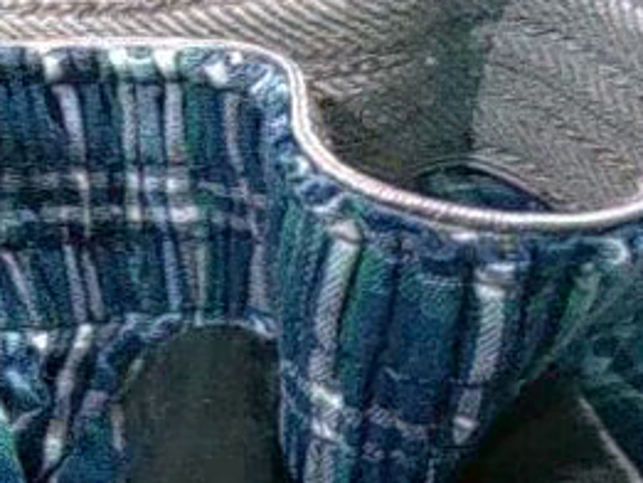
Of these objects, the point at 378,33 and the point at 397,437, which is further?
the point at 378,33

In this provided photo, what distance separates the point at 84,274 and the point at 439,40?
0.151 feet

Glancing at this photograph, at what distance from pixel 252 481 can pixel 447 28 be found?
64mm

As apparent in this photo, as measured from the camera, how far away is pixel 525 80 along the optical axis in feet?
0.372

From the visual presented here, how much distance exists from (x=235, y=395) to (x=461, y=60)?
57mm

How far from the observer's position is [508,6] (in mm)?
110

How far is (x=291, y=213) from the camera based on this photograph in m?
0.065

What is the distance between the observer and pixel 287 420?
2.80 inches

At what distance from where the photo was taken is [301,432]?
69 mm

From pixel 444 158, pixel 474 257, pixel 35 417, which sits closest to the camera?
pixel 474 257

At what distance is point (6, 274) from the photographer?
0.328 ft

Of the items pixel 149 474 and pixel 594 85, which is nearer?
pixel 149 474

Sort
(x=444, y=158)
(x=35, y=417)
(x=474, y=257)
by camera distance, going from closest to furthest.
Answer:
(x=474, y=257) < (x=35, y=417) < (x=444, y=158)

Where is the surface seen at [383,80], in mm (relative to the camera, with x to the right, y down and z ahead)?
(7, -17, 112)

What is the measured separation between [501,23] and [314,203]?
0.058m

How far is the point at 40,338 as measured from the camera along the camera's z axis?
10.0cm

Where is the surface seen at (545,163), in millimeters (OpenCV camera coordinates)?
(25, -8, 114)

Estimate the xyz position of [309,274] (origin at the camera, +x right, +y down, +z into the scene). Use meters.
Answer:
(-0.001, 0.002, 0.063)

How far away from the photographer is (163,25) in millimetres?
106

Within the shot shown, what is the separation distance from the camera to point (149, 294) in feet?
0.340

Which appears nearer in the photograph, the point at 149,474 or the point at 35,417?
the point at 149,474
